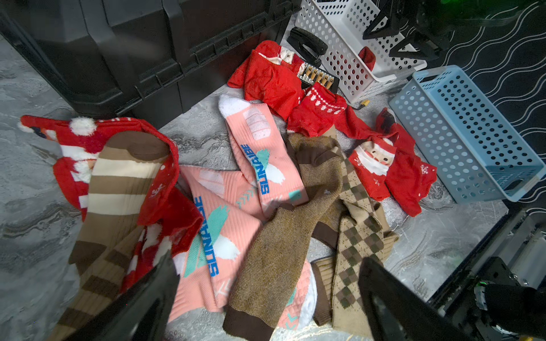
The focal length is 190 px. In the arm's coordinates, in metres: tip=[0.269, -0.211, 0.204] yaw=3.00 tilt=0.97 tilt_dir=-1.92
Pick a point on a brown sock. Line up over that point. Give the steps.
Brown sock: at (262, 290)
Where the gripper would land: (232, 267)
Error right in the picture ≈ 0.038 m
Error up in the picture ≈ -0.024 m
Picture right, in the arm's axes = (cos(yaw), sin(yaw)) = (cos(3.00), sin(3.00)) = (-0.990, 0.141)
Picture up, in the arm's axes = (-sin(yaw), cos(yaw)) = (-0.141, -0.990)
Move = error right * picture right + error up * picture up = 0.038 * (-0.990, 0.141) + (-0.024) * (-0.141, -0.990) = (-0.034, 0.029) m
New position = tip + move = (0.269, -0.211) + (-0.034, 0.029) = (0.235, -0.182) m
Length of the move = sqrt((-0.034)^2 + 0.029^2) = 0.045 m
Already lined up (within 0.02 m)? 0.045 >= 0.02, so no
